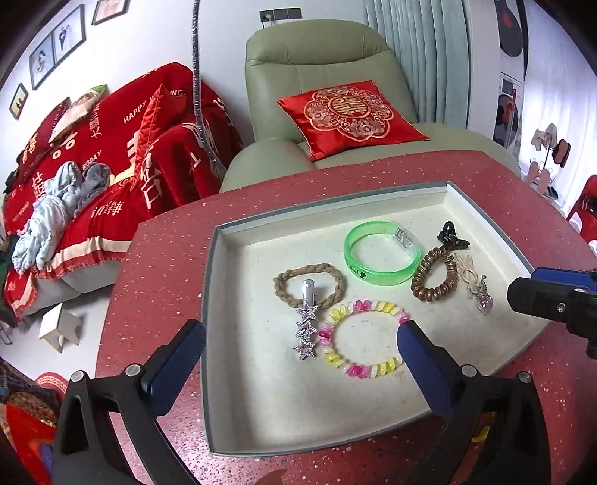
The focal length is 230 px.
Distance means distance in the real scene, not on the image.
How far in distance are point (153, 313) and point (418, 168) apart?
44.0 cm

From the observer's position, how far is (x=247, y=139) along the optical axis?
51.75 inches

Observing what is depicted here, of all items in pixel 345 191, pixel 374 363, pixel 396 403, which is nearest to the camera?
pixel 396 403

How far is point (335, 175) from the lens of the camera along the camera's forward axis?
0.35 meters

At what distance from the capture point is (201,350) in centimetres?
10.0

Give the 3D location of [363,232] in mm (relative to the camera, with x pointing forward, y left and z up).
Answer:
(232, -65, 23)

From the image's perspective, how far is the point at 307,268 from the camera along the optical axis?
0.693 ft

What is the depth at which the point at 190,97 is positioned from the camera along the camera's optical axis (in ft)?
2.84

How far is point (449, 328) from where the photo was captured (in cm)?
15.2

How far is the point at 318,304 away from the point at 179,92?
1.30m

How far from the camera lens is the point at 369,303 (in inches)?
6.89

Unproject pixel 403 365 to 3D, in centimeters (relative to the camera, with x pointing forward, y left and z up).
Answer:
(14.2, -7.5, -8.0)

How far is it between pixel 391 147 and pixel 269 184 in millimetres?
463

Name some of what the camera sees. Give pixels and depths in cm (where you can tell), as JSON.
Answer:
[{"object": "green armchair", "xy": [317, 60], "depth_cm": 74.9}, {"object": "translucent green bangle", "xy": [384, 254]}]

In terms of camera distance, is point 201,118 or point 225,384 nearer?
point 225,384

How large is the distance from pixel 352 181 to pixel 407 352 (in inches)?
11.18

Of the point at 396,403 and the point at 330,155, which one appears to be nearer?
the point at 396,403

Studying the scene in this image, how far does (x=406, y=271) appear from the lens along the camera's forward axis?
0.598ft
